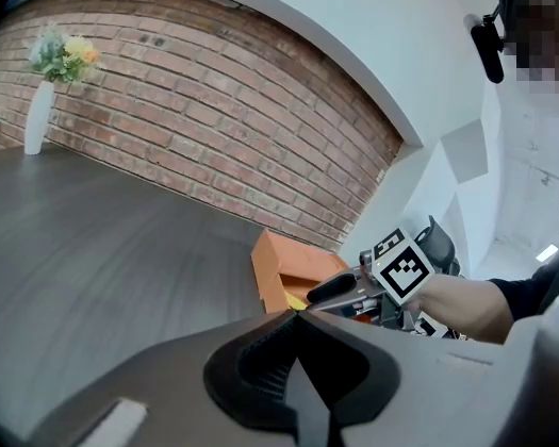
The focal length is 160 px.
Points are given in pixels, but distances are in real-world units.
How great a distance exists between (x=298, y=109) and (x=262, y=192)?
31.9 cm

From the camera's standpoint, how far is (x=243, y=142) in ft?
1.64

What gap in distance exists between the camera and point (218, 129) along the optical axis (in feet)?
1.52

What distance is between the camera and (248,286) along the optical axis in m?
0.29

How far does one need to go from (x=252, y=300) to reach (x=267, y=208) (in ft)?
1.30

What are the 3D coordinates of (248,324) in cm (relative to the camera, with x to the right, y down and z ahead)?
(-1.8, 5.5, 7.8)

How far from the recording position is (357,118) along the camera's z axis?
54.6 centimetres

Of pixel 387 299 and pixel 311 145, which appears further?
pixel 311 145

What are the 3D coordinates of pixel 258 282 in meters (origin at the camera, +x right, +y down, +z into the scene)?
(-0.042, 0.112, 0.294)

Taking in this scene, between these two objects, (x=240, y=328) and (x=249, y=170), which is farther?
(x=249, y=170)

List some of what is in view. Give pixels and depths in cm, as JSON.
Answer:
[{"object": "box", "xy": [277, 271], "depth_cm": 25.1}, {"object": "brick wall", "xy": [196, 126], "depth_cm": 44.2}]

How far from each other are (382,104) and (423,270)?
0.65 metres

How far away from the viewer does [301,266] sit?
12.19 inches

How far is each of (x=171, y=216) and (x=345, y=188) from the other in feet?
2.10

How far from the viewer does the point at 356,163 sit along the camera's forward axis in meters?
0.62

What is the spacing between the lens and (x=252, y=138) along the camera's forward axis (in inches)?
19.74

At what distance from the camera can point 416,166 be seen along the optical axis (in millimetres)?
538

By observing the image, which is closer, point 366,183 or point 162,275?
point 162,275
